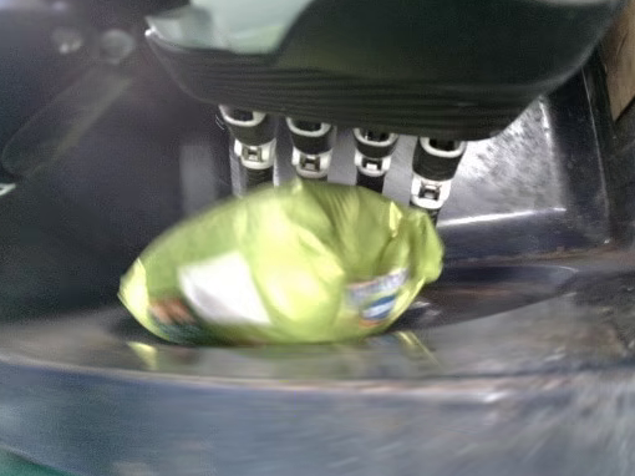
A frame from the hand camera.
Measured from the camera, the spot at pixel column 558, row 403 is 6.3 cm away.
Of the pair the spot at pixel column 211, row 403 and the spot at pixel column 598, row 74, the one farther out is the spot at pixel column 598, row 74.
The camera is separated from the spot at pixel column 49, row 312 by 22.3 cm.
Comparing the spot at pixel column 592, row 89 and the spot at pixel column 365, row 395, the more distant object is the spot at pixel column 592, row 89.
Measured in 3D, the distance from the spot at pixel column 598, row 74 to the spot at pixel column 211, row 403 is 28.3 cm.
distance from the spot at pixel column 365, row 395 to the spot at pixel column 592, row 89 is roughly 29.3 cm
